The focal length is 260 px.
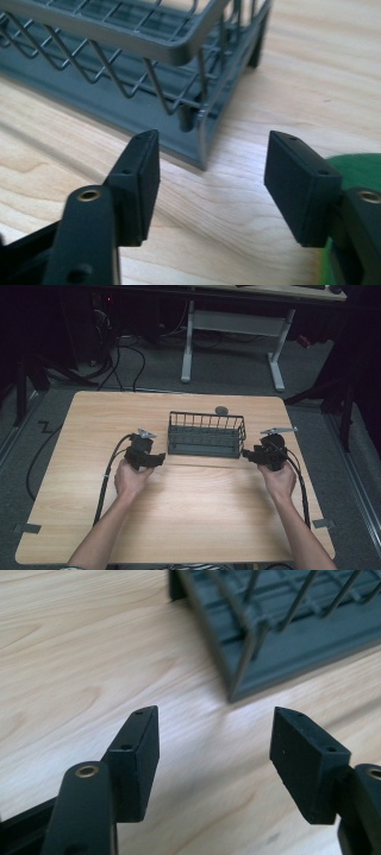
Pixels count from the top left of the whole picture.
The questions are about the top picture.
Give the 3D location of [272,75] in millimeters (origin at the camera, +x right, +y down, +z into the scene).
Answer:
(62, -51, 195)

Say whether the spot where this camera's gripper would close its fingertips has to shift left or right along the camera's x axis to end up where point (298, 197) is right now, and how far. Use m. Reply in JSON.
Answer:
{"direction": "right", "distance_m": 0.024}

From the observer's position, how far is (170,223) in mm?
157

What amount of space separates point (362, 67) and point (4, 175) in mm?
274

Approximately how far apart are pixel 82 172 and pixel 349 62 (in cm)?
21.1

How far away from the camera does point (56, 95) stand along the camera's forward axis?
0.196 m

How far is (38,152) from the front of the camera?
191 mm

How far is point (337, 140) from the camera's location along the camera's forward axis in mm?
167

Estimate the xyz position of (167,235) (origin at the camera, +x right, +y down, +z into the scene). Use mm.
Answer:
(-14, 56, 154)

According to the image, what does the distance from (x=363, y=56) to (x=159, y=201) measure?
184 mm

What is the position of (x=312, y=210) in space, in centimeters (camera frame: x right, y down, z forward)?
(3.6, 2.0, 7.5)

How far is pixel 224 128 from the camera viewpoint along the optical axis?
18.0 centimetres

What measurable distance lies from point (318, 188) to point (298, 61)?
154 millimetres

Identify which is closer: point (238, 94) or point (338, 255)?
point (338, 255)

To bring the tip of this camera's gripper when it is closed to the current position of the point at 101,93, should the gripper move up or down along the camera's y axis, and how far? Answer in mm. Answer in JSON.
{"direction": "up", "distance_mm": 44}

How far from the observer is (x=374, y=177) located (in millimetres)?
127

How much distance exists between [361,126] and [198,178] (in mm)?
113

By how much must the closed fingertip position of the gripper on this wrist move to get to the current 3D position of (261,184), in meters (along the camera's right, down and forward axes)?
(0.035, 0.018, 0.048)

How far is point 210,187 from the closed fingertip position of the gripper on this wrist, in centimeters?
5.5

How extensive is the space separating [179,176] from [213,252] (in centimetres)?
5.1

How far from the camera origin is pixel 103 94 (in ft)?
0.605

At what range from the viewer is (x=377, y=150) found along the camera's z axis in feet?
0.530

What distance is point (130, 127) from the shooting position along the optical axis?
0.573ft

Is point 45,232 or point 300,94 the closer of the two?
point 45,232

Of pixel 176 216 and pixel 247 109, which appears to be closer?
pixel 176 216

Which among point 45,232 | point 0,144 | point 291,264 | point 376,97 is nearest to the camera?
point 45,232

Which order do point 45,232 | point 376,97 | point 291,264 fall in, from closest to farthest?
point 45,232, point 291,264, point 376,97
